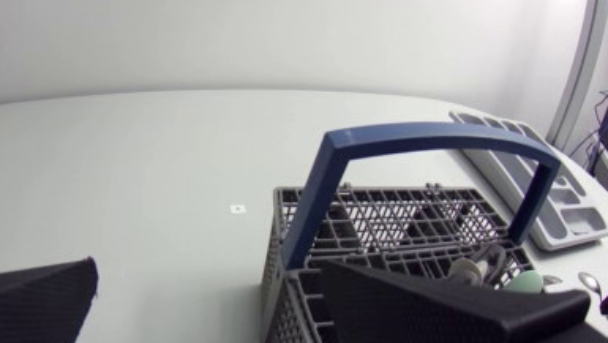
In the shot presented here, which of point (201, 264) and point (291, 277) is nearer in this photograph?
point (291, 277)

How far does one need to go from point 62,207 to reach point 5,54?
1.434 ft

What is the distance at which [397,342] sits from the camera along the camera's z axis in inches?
2.94

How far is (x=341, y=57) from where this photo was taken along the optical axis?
789 millimetres

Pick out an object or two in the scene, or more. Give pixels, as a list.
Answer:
- basket (395, 223)

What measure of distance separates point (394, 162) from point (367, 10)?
367mm

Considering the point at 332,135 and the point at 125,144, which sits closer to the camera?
the point at 332,135

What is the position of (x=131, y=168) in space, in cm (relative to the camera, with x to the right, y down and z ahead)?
(-23.7, -0.5, 45.5)

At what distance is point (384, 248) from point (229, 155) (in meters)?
0.33

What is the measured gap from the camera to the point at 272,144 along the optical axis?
0.57 m

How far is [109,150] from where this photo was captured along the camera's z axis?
1.572 feet

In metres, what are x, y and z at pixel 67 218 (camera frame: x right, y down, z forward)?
(-0.276, 0.056, 0.352)

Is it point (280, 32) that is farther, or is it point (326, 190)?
point (280, 32)

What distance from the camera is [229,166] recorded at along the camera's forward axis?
1.642ft

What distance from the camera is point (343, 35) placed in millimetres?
759

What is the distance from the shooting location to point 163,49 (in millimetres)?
643

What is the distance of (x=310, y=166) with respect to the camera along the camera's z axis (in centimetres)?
53.6

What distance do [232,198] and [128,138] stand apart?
8.53 inches
